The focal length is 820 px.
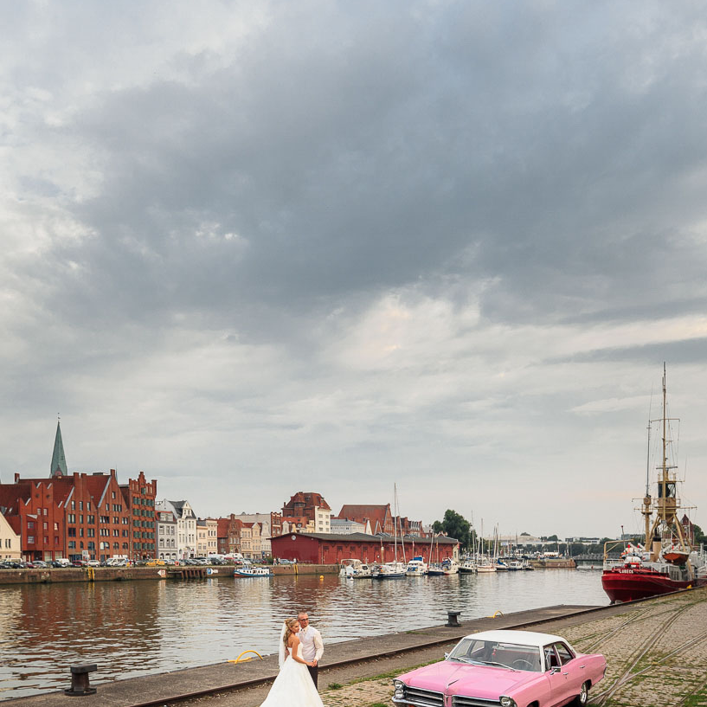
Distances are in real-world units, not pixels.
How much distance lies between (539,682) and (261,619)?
4977 centimetres

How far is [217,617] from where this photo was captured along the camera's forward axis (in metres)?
63.5

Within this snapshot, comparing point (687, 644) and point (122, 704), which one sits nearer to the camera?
point (122, 704)

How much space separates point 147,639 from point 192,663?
11.7 m

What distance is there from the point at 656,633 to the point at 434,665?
843 inches

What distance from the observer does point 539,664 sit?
16.2 metres

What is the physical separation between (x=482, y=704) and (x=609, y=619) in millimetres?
29250

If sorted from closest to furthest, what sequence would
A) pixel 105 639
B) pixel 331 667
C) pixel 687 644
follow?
1. pixel 331 667
2. pixel 687 644
3. pixel 105 639

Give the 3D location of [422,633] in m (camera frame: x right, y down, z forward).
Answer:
(2.75, 11.14, 32.89)

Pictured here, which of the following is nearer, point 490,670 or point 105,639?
point 490,670

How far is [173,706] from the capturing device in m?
19.0

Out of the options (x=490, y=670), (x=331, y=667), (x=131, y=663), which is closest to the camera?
(x=490, y=670)

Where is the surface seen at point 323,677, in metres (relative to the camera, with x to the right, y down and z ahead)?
(-0.85, 9.04, 23.13)

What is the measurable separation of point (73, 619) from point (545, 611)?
3463 cm

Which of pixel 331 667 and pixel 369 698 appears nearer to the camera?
pixel 369 698

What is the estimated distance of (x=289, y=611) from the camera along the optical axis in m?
70.2

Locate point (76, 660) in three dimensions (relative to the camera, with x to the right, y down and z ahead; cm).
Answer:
(-1267, 1405, 3783)

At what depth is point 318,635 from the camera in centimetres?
1738

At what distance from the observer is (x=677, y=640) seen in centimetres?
3184

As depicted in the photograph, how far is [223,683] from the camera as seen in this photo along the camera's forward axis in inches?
843

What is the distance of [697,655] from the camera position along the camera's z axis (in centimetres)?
2737

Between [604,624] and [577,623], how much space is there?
1.30 meters

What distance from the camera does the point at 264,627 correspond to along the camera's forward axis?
55.3 metres
